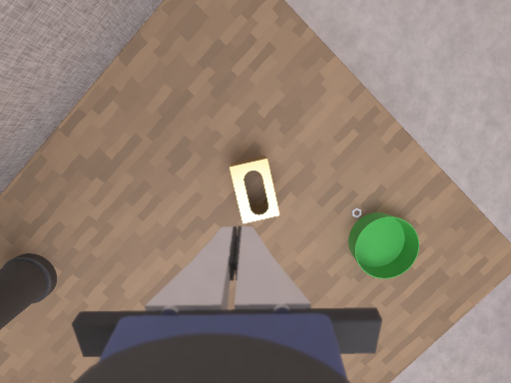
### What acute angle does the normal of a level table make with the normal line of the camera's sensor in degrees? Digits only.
10

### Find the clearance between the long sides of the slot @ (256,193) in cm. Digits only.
3.0

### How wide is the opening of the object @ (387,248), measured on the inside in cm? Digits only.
11.1

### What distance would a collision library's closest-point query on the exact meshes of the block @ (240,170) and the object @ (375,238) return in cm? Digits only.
14.7

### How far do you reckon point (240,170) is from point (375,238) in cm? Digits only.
29.4

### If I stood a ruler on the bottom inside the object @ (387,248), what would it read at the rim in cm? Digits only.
4.0

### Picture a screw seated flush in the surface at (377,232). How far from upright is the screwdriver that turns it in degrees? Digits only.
0

